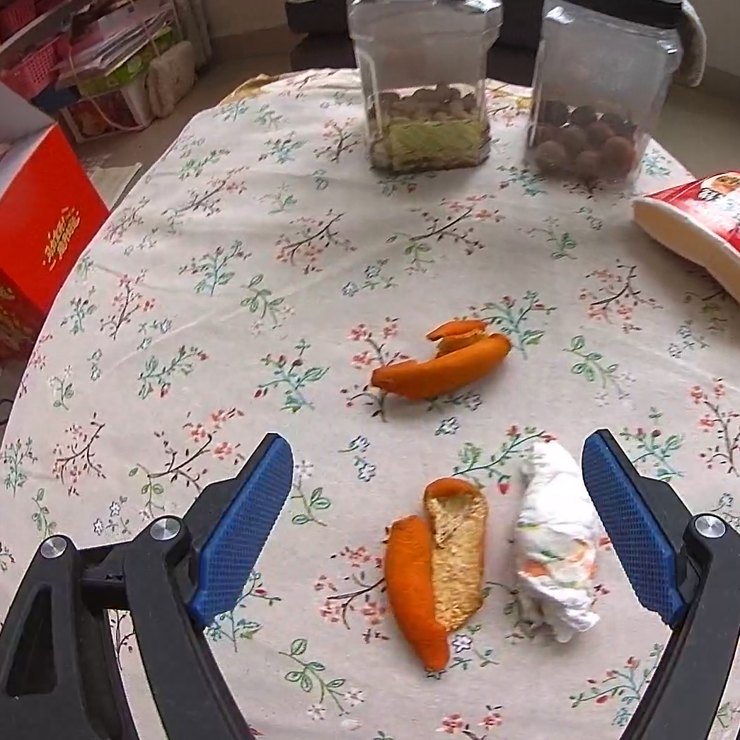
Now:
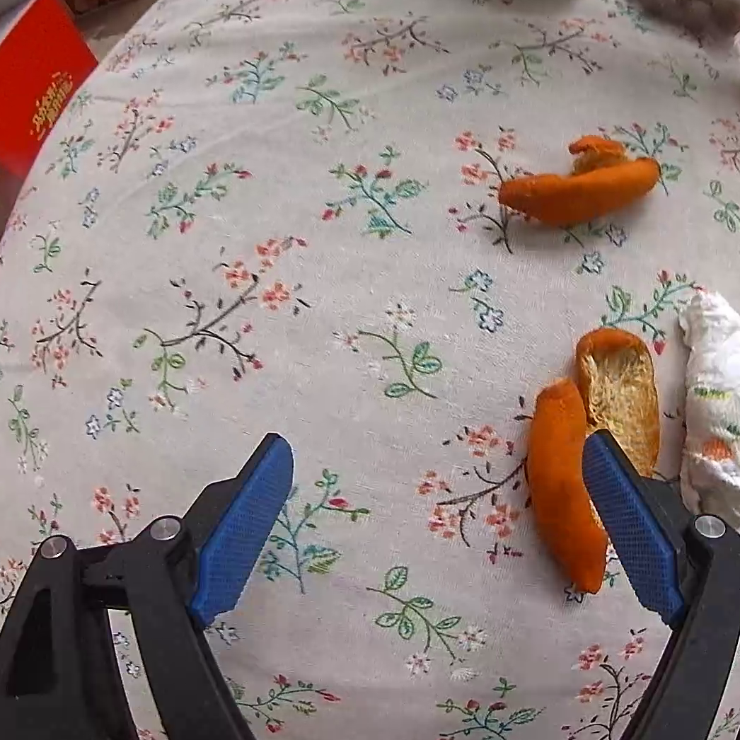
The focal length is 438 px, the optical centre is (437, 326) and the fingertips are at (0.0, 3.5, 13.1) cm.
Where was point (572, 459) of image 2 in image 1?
[420, 571]
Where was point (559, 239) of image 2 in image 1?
[423, 409]
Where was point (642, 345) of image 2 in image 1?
[475, 490]
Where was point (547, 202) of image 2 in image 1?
[405, 385]
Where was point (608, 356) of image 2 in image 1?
[450, 498]
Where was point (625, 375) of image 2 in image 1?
[464, 512]
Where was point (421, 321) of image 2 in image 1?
[317, 472]
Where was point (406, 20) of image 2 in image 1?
[325, 219]
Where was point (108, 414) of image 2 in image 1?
[109, 519]
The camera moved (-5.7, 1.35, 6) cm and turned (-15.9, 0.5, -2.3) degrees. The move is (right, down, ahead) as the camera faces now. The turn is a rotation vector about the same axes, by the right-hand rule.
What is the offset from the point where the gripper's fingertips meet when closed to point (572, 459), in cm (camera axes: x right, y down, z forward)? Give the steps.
In image 1: (420, 571)
Lens distortion: too large to triangulate
Estimated depth ≈ 12.8 cm
Right of the camera ≈ 4.2 cm
Down from the camera ≈ 4.2 cm
From the fingertips = (right, down, depth) - fingertips = (4.2, 4.2, 12.8) - (0.0, 3.5, 13.1) = (4.2, 0.7, -0.3) cm
Between the fingers? maybe
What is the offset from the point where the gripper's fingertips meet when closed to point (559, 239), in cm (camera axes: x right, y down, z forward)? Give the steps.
In image 1: (423, 409)
Lens distortion: small
Corrected for the turn = (423, 409) rotated by (15.9, -0.5, 2.3) degrees = (419, 286)
Disparity in x = 419 - 559 = -140 px
Pixels from centre = 419 - 437 = -18 px
Depth = (focal length × move right - pixels from centre × move ahead) / disparity = (438 × (-5.7) - (-18) × 6) / (-140) = (-2496.6 - (-108)) / (-140) = -2388.6 / (-140) = 17.1 cm
Right of the camera ≈ 4.9 cm
Down from the camera ≈ -3.5 cm
From the fingertips = (right, down, depth) - fingertips = (4.9, -3.5, 17.1) - (0.0, 3.5, 13.1) = (4.9, -7.0, 4.0) cm
Between the fingers? no
